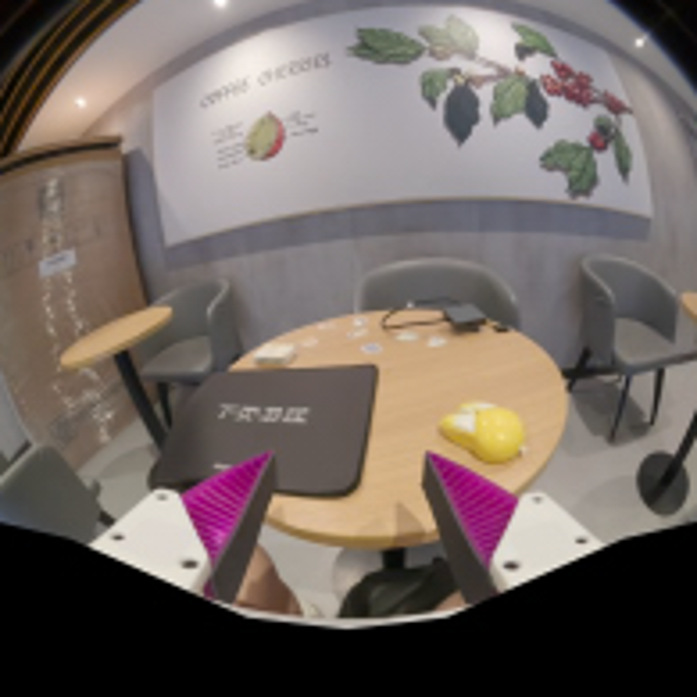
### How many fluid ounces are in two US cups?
Two US cups hold 16 US fluid ounces.

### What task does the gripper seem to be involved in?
It seems to be getting ready to handle items on a round tabletop.

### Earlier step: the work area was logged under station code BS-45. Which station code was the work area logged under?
The work area was logged under station code BS-45.

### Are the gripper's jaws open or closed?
The gripper's jaws are open.

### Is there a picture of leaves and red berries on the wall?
Yes, there is.

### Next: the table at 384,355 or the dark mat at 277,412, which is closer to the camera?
dark mat

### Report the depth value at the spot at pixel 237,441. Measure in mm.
351

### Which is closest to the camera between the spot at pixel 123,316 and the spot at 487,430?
spot at 487,430

